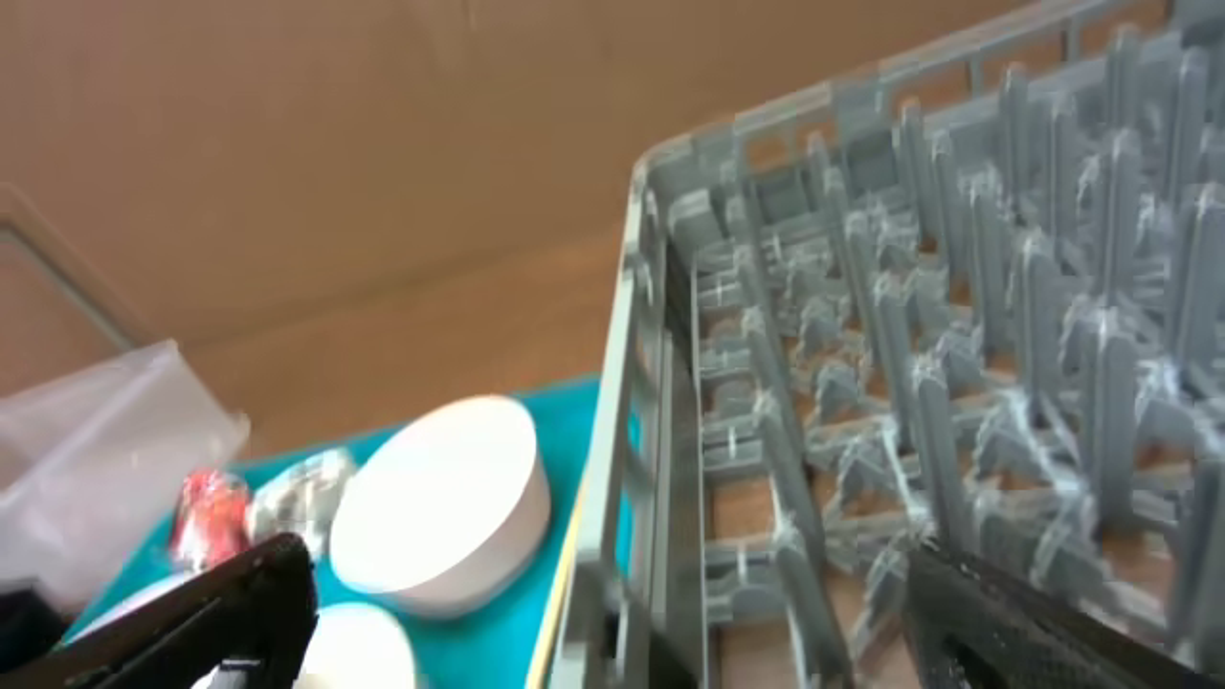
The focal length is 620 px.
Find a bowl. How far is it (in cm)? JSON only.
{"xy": [441, 523], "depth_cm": 30.3}
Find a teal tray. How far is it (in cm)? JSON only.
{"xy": [469, 649], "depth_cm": 29.2}
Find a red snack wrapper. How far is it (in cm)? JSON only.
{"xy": [211, 538], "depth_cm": 43.1}
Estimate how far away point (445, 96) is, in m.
0.60
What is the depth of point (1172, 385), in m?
0.24
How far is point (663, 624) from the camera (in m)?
0.20
